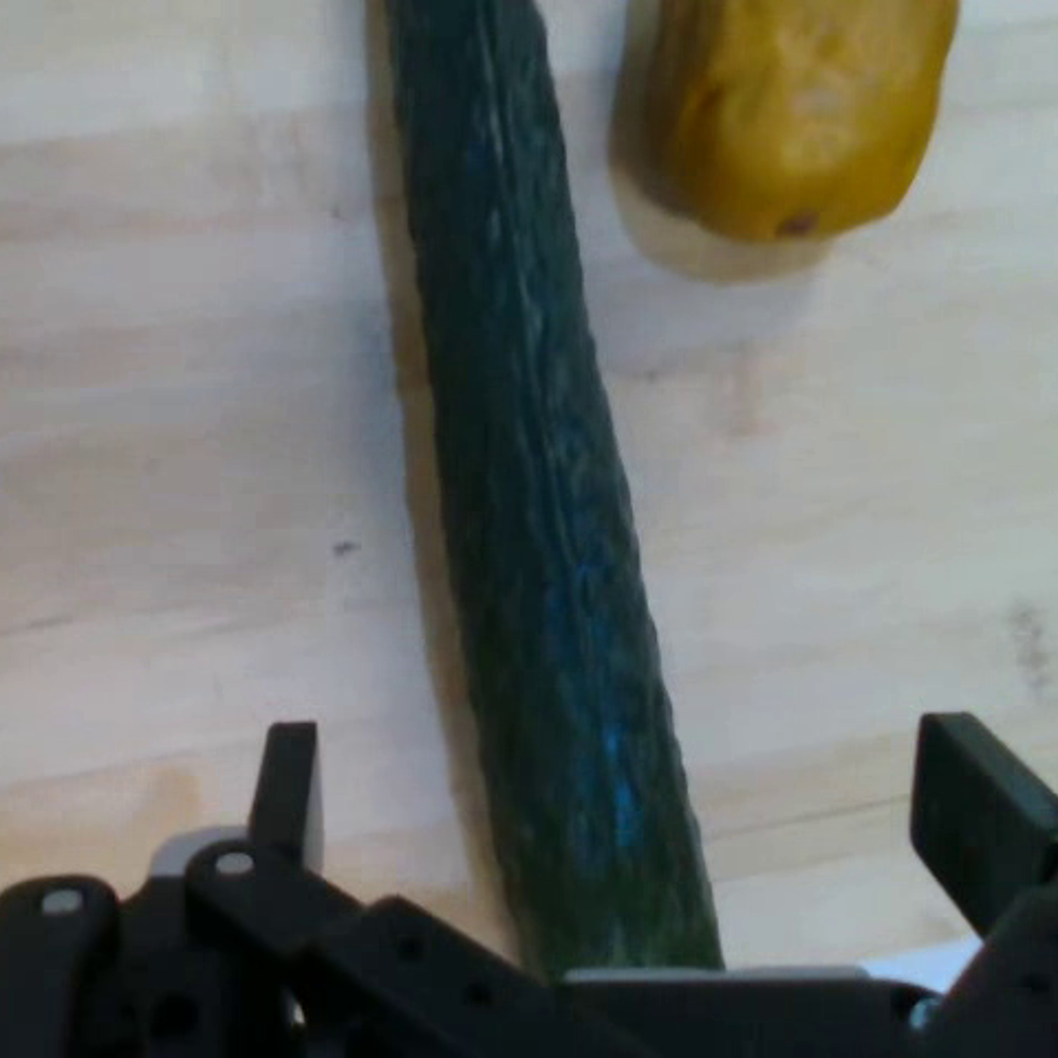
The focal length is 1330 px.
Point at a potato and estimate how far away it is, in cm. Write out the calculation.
Pixel: (792, 113)
Opposite edges: (651, 121), (935, 121)
Span in pixels = 935 - 651 = 284 px
True span ≈ 5.8 cm
Distance = focal length * true span / span in pixels = 1330 * 5.8 / 284 = 27.2 cm
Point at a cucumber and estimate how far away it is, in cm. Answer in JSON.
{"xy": [541, 508], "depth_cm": 25.7}
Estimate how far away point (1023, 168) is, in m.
0.332
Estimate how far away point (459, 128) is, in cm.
27.9
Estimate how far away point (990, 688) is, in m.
0.299
